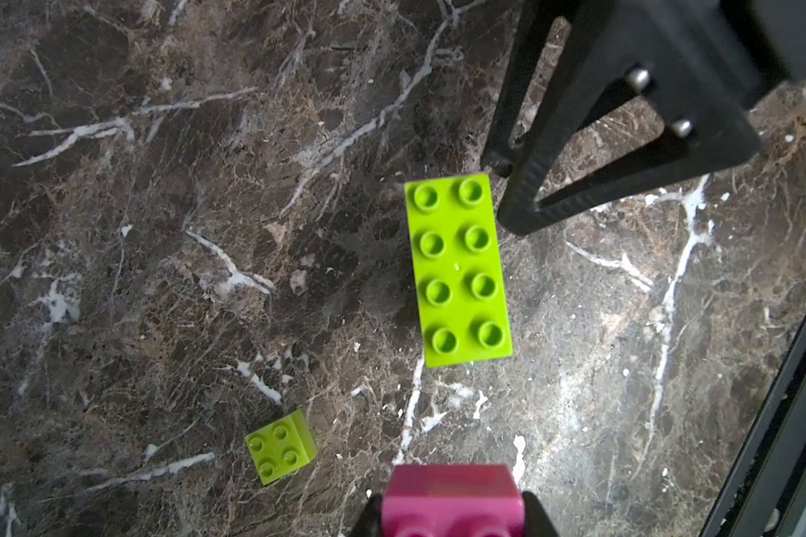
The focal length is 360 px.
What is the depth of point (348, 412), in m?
0.246
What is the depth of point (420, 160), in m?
0.257
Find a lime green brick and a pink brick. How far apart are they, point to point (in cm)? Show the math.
Lime green brick: at (451, 218), depth ~ 12.7 cm
Pink brick: at (451, 507), depth ~ 7.8 cm
Difference in the image plane ~ 7.1 cm
Depth difference = 12.7 - 7.8 = 4.9 cm
Distance = sqrt(difference in the image plane**2 + depth difference**2) = sqrt(7.1**2 + 4.9**2) = 8.6 cm
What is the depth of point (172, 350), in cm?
24.3
